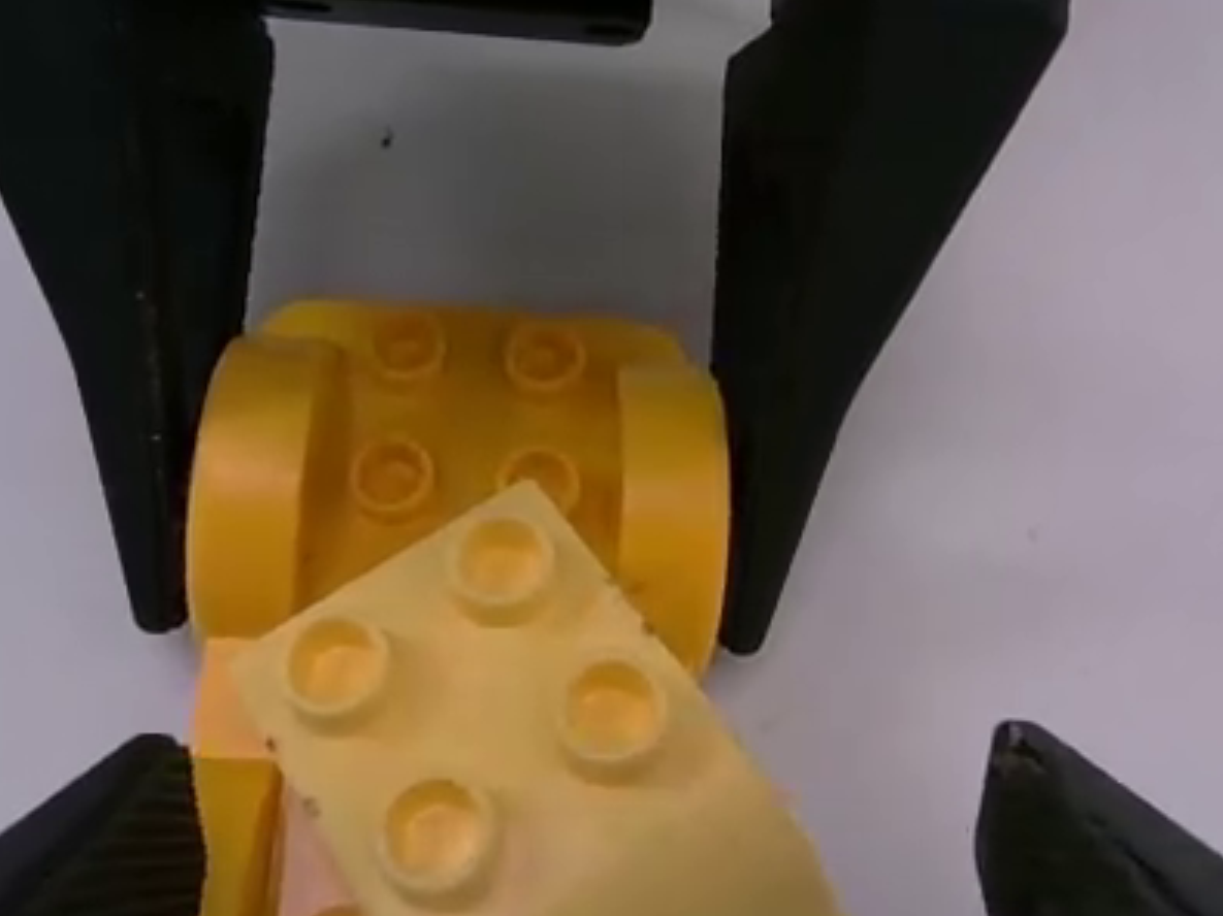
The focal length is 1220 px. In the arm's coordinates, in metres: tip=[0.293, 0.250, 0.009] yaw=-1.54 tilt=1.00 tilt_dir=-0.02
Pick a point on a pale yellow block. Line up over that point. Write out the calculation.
Pale yellow block: pixel (574, 849)
Where the gripper would land: (584, 800)
Error right in the image: about -0.001 m
Error up in the image: about -0.003 m
Image right, in the arm's axes = (cos(yaw), sin(yaw)) = (cos(-1.54), sin(-1.54)) = (0.031, -1.000)
Image up, in the arm's axes = (-sin(yaw), cos(yaw)) = (1.000, 0.031)
Move = error right * image right + error up * image up = -0.001 * (0.031, -1.000) + (-0.003) * (1.000, 0.031) = (-0.003, 0.001) m
Target = tip + move = (0.293, 0.250) + (-0.003, 0.001) = (0.290, 0.251) m
Length of the move = sqrt((-0.003)^2 + 0.001^2) = 0.003 m
Lined up before the move (within 0.02 m)? 0.003 < 0.02, so yes
